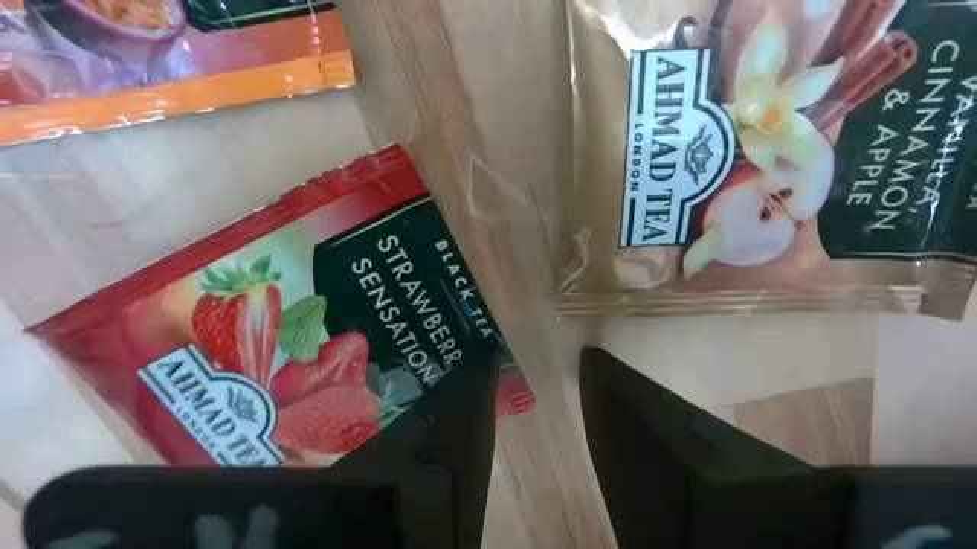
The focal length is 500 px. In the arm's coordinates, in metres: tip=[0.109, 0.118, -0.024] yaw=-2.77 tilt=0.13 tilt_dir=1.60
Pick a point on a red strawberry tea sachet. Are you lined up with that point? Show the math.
Red strawberry tea sachet: pixel (292, 366)
Spot straight below the gripper: (537, 362)
Gap right in the image ≈ -0.049 m
Gap up in the image ≈ 0.006 m
Image right, in the arm's axes = (cos(yaw), sin(yaw)) = (cos(-2.77), sin(-2.77)) = (-0.932, -0.363)
Image up, in the arm's axes = (-sin(yaw), cos(yaw)) = (0.363, -0.932)
Move = gap right · image right + gap up · image up = -0.049 · (-0.932, -0.363) + 0.006 · (0.363, -0.932) = (0.048, 0.012) m
Goal = tip + move = (0.109, 0.118) + (0.048, 0.012) = (0.157, 0.130) m
Distance to move = √(0.048² + 0.012²) = 0.049 m
Lined up (within 0.02 m)? 0.049 ≥ 0.02, so no
